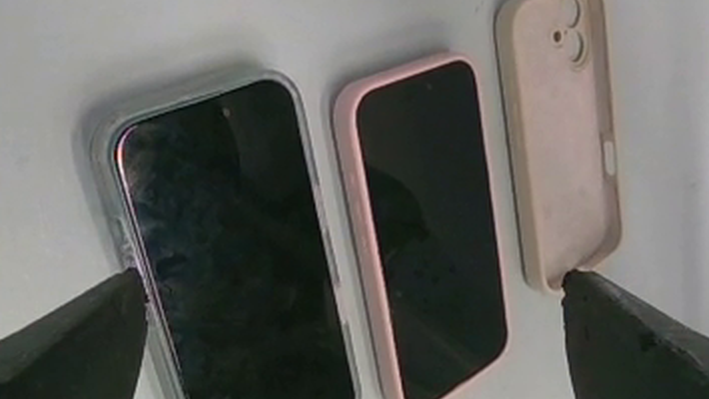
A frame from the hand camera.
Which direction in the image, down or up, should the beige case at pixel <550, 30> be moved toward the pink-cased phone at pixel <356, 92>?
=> down
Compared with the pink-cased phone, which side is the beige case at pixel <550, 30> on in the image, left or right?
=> right
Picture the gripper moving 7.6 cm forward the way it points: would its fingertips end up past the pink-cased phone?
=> no
